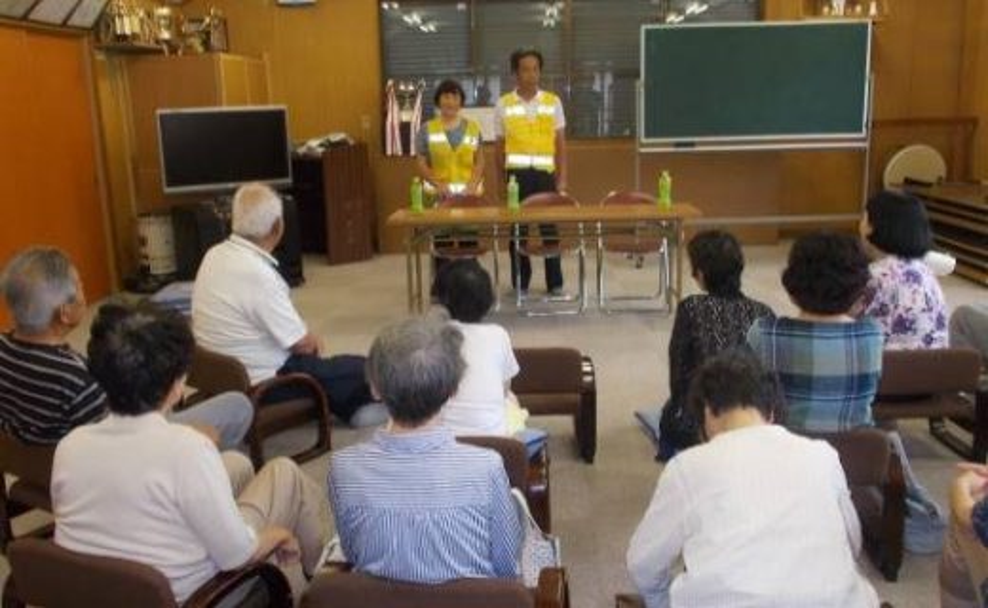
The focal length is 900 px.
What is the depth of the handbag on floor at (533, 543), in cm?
199.4
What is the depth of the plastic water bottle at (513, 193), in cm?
560.5
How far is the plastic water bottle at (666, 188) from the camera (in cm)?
558.2
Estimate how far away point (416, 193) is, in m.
5.471
